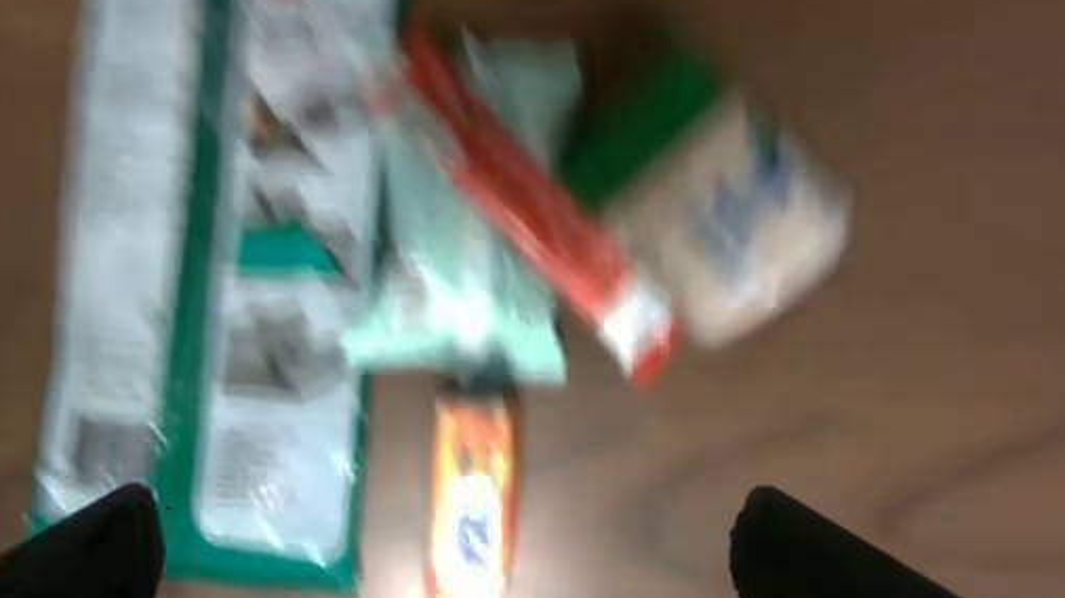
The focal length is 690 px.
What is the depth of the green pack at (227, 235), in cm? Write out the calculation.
Actual span ≈ 13.3 cm
Edges: (64, 223), (372, 247)
Apparent span = √((372 - 64)² + (247 - 223)²) = 309 px
Depth = focal length × actual span / apparent span = 690 × 13.3 / 309 = 29.7 cm
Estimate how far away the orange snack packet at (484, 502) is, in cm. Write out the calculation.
Actual span ≈ 2.8 cm
Edges: (433, 500), (515, 504)
Apparent span = √((515 - 433)² + (504 - 500)²) = 82 px
Depth = focal length × actual span / apparent span = 690 × 2.8 / 82 = 23.6 cm
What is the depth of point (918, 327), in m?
0.28
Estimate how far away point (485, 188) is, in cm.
25.4
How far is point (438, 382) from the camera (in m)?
0.29
